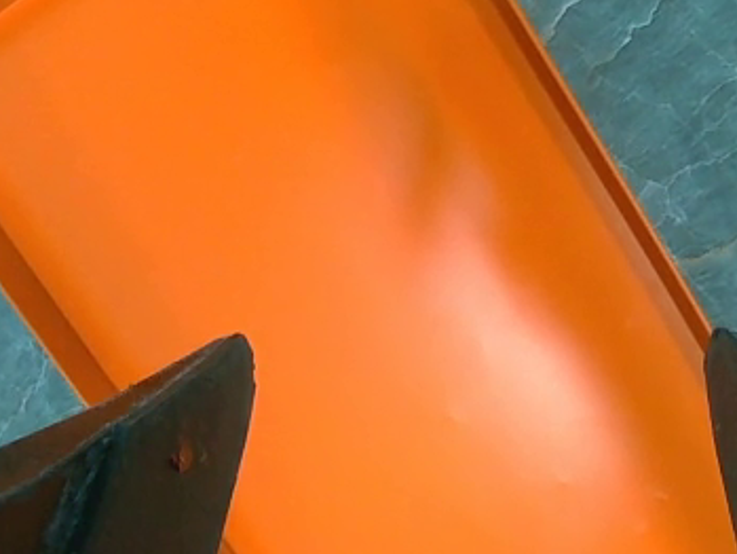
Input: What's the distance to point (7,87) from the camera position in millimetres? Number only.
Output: 302
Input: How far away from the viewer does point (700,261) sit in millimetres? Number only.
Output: 264
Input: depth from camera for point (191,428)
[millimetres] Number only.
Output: 124
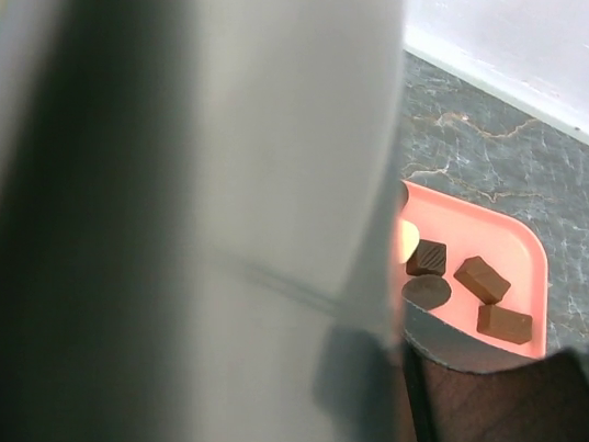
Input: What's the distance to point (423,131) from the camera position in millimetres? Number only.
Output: 379
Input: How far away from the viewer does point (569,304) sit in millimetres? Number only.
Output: 337
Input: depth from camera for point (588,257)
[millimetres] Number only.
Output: 357
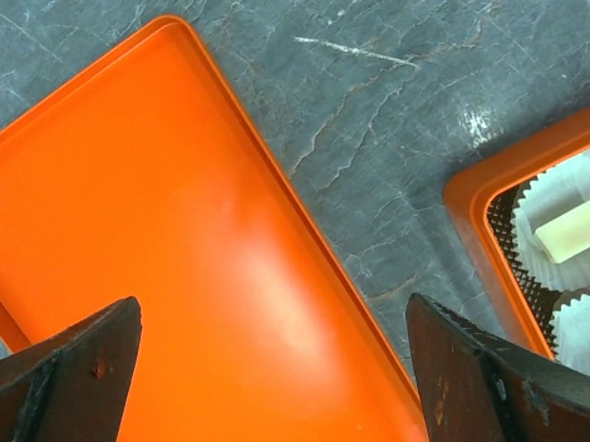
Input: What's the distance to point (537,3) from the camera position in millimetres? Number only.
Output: 260
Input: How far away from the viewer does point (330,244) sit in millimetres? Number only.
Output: 286
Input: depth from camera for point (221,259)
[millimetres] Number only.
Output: 290
